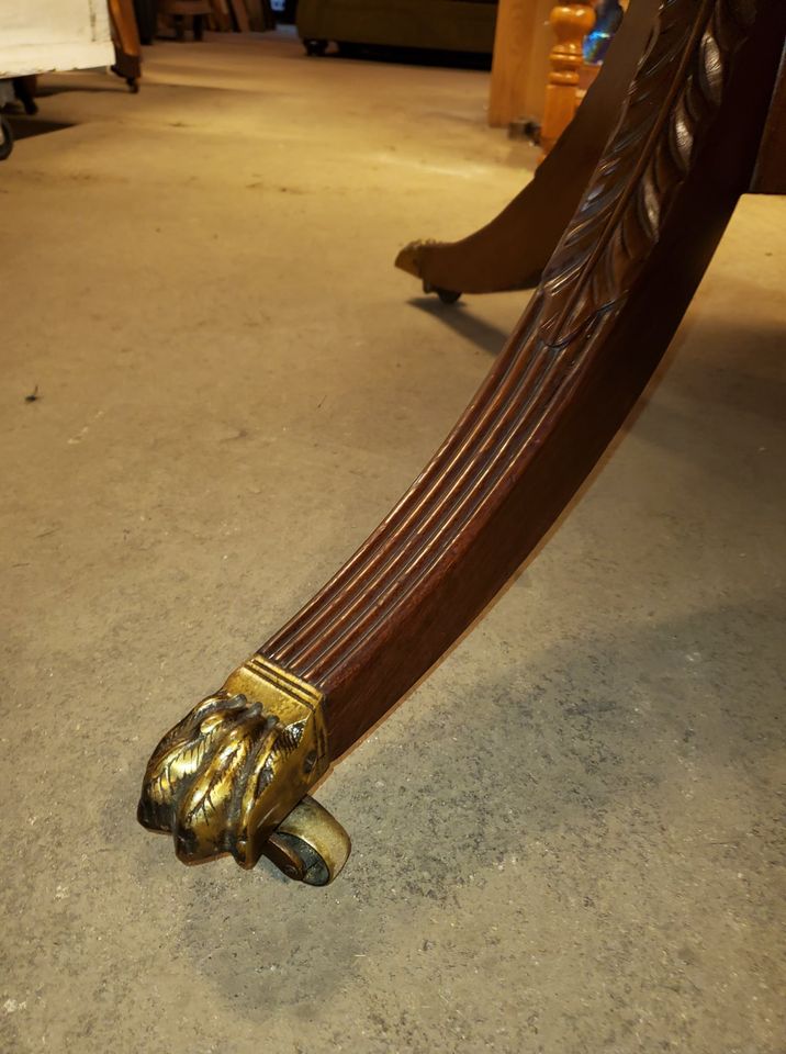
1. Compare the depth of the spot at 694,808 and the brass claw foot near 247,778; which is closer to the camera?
brass claw foot near 247,778
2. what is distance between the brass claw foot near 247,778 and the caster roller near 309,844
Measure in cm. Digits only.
5.4
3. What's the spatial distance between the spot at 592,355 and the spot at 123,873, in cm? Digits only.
26.7
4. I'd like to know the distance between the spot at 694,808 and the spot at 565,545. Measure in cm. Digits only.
21.5
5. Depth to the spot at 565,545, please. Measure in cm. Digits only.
75.6
